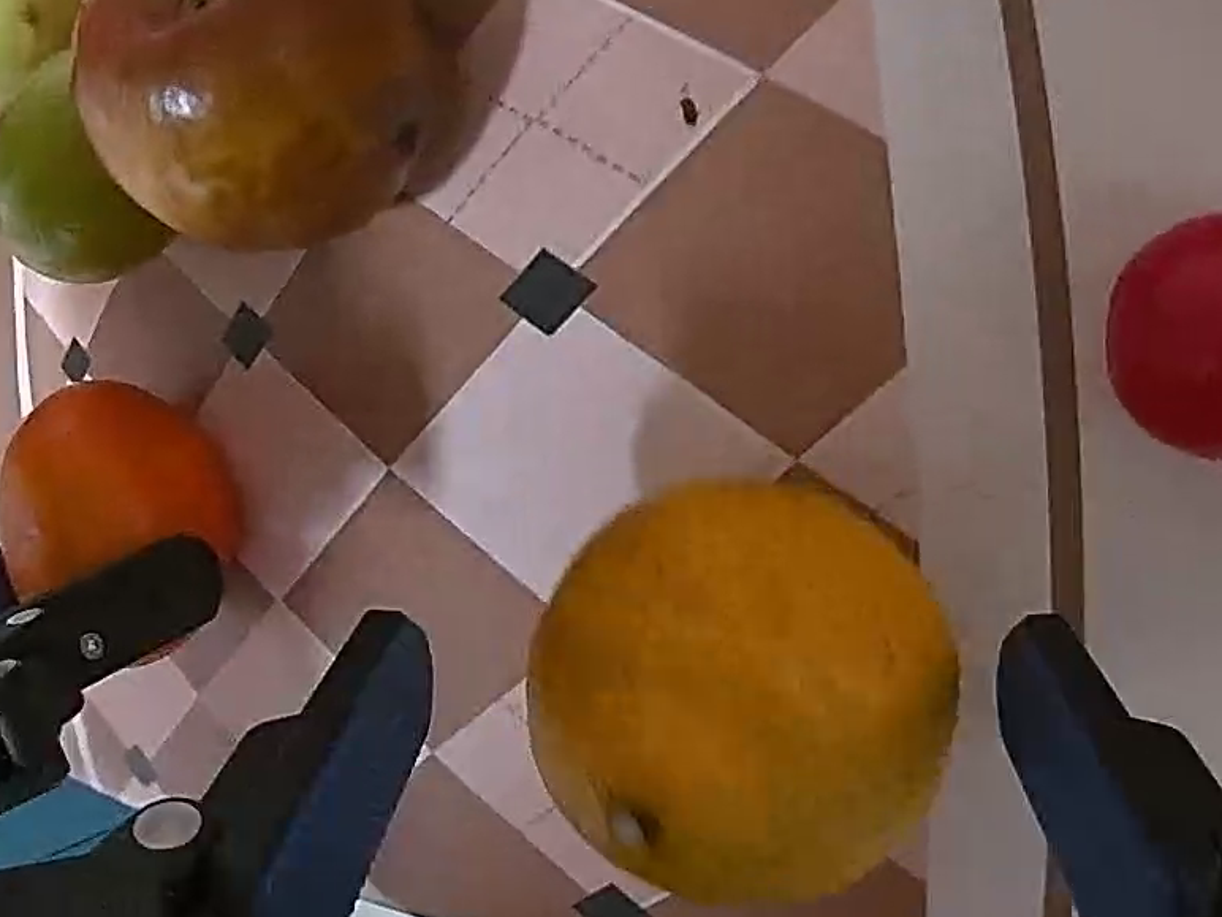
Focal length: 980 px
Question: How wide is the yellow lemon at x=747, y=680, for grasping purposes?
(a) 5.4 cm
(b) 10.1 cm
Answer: a

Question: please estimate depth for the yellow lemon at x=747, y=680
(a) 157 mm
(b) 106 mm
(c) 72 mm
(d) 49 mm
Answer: b

